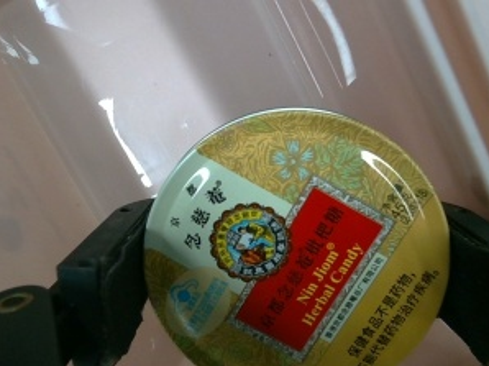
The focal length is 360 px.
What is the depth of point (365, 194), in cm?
6.8
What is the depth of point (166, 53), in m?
0.19
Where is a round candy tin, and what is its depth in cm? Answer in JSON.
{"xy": [297, 238], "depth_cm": 7.0}
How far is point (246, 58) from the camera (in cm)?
19.3
